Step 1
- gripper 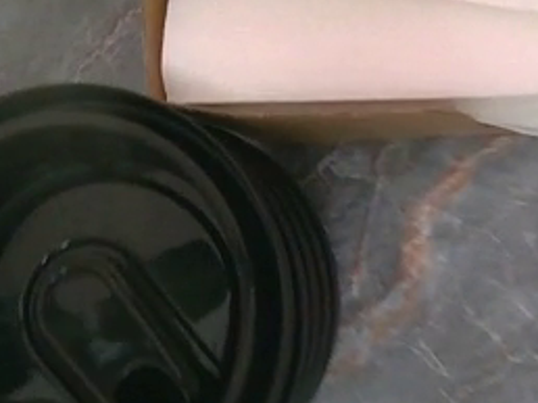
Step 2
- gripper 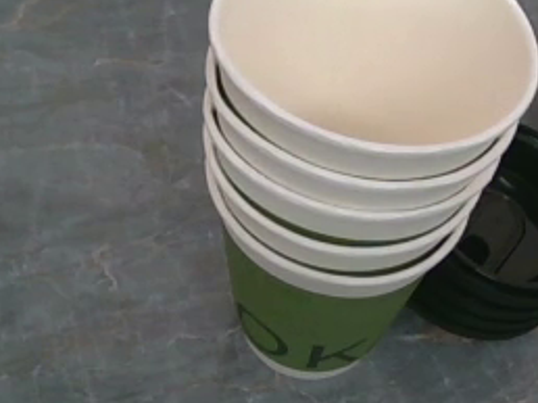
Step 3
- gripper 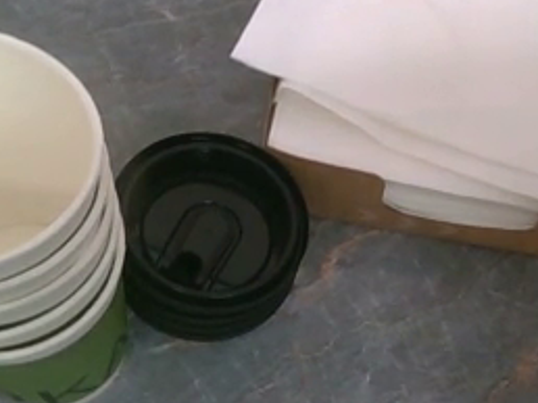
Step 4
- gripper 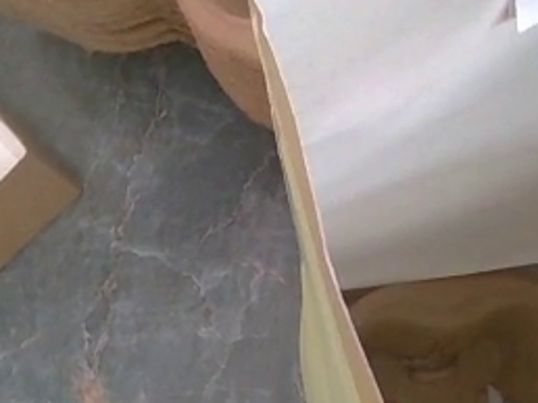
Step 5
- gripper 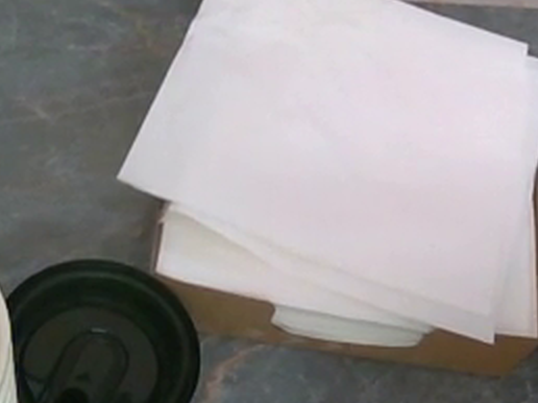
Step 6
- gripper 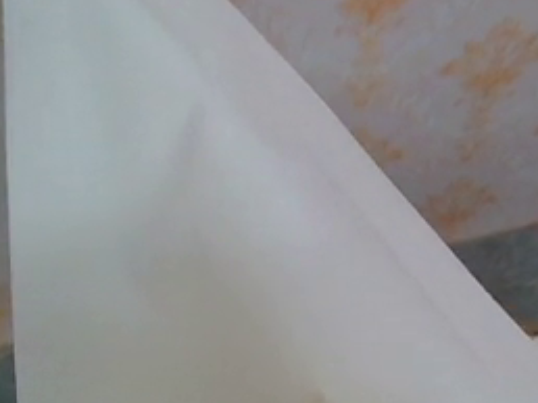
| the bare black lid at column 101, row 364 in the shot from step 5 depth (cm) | 37.9 |
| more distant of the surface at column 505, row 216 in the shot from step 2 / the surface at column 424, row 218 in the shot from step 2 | surface at column 505, row 216 in the shot from step 2 |
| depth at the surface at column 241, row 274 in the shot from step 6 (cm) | 12.0 |
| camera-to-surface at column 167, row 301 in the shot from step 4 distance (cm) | 34.8 |
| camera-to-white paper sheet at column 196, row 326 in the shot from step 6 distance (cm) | 12.1 |
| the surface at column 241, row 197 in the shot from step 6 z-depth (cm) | 12.4 |
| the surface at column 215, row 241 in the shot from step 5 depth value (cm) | 40.8 |
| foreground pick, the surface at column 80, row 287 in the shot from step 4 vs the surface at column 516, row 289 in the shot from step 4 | surface at column 516, row 289 in the shot from step 4 |
